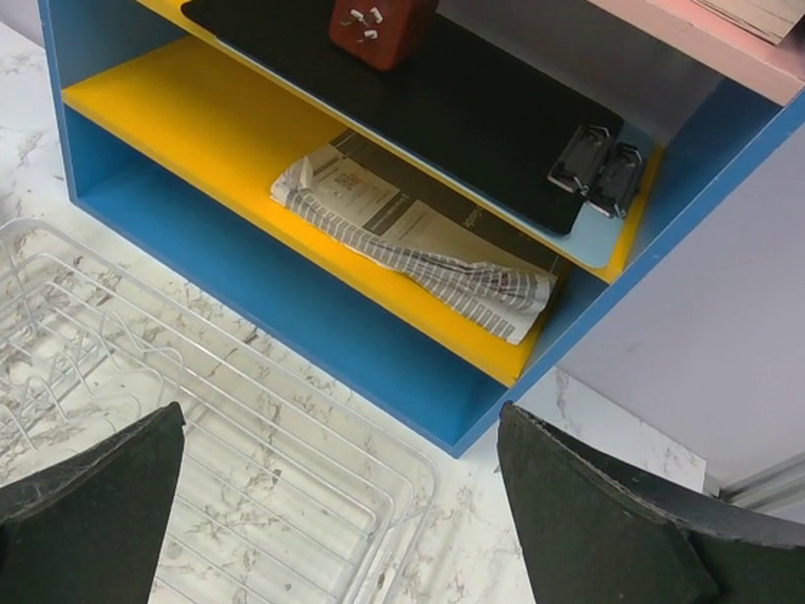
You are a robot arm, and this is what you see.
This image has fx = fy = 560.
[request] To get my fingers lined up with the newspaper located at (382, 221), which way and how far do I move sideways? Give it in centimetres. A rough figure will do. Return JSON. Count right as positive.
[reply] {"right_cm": 4}
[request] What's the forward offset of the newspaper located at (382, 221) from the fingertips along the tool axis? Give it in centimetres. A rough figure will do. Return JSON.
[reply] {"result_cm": 33}
